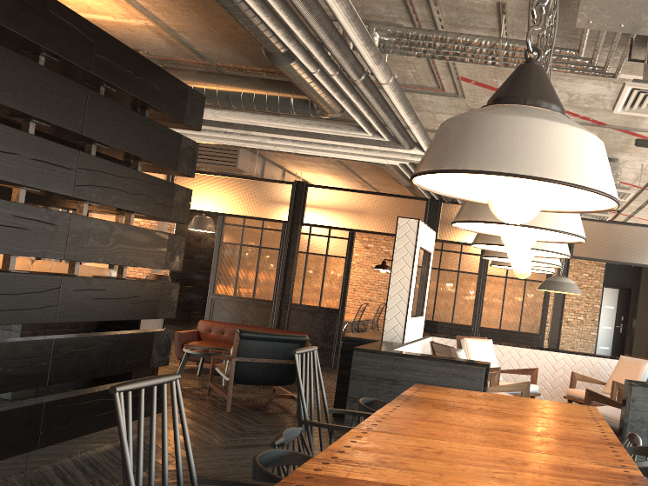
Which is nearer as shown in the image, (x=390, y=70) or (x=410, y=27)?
(x=410, y=27)

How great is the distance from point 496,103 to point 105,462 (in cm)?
468

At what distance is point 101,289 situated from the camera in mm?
5358

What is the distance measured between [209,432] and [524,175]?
5696 mm

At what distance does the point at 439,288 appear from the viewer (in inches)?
448

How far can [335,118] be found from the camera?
8031mm

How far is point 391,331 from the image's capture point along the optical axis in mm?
7430

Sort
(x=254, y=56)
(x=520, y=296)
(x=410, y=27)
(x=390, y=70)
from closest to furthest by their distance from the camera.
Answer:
1. (x=410, y=27)
2. (x=390, y=70)
3. (x=254, y=56)
4. (x=520, y=296)

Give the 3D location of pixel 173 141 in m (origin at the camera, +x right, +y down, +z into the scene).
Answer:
(-1.09, -0.77, 6.04)

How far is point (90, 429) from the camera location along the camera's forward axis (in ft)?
17.7

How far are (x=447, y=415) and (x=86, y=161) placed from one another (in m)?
2.89

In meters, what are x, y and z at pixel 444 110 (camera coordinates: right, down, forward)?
(1.13, -1.26, 6.87)

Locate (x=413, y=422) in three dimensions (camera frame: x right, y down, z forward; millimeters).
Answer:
(394, 797, 3197)

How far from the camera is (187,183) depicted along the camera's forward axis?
11486 millimetres

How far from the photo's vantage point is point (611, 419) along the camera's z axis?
20.7 ft

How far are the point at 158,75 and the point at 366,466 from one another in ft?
13.5

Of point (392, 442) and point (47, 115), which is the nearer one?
point (392, 442)

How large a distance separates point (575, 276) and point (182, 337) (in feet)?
26.7

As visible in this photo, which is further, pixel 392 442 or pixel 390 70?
pixel 390 70

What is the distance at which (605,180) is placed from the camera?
1.08m

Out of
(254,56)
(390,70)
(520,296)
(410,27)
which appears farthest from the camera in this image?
(520,296)

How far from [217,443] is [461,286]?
6.17m

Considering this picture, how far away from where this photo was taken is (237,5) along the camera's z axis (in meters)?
4.29
